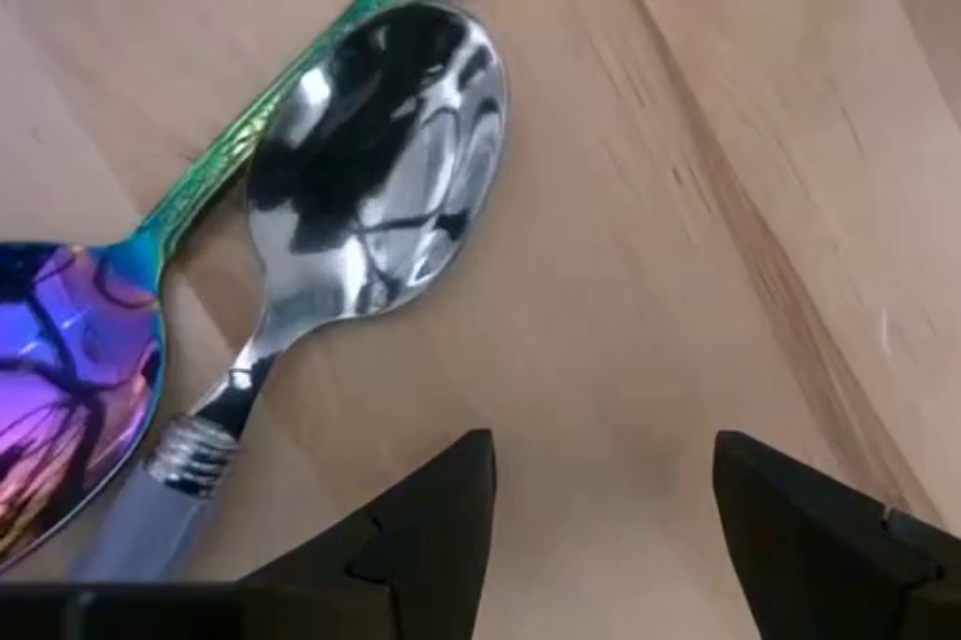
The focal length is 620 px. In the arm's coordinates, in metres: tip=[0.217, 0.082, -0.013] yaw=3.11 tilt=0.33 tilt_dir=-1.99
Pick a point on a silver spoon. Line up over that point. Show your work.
Silver spoon: at (377, 142)
Spot straight below the gripper: (602, 439)
Error right in the picture ≈ -0.041 m
Error up in the picture ≈ 0.052 m
Picture right, in the arm's axes = (cos(yaw), sin(yaw)) = (cos(3.11), sin(3.11)) = (-1.000, 0.032)
Picture up, in the arm's axes = (-sin(yaw), cos(yaw)) = (-0.032, -1.000)
Move = error right * picture right + error up * picture up = -0.041 * (-1.000, 0.032) + 0.052 * (-0.032, -1.000) = (0.039, -0.053) m
New position = tip + move = (0.217, 0.082) + (0.039, -0.053) = (0.256, 0.029) m
Distance to move = sqrt(0.039^2 + (-0.053)^2) = 0.066 m
Already lined up (within 0.02 m)? 0.066 >= 0.02, so no
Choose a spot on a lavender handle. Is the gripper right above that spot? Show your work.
Lavender handle: at (128, 545)
Spot straight below the gripper: (602, 439)
Error right in the picture ≈ -0.080 m
Error up in the picture ≈ -0.014 m
Picture right, in the arm's axes = (cos(yaw), sin(yaw)) = (cos(3.11), sin(3.11)) = (-1.000, 0.032)
Picture up, in the arm's axes = (-sin(yaw), cos(yaw)) = (-0.032, -1.000)
Move = error right * picture right + error up * picture up = -0.080 * (-1.000, 0.032) + (-0.014) * (-0.032, -1.000) = (0.080, 0.011) m
New position = tip + move = (0.217, 0.082) + (0.080, 0.011) = (0.297, 0.093) m
Distance to move = sqrt(0.080^2 + 0.011^2) = 0.081 m
Lined up (within 0.02 m)? 0.081 >= 0.02, so no
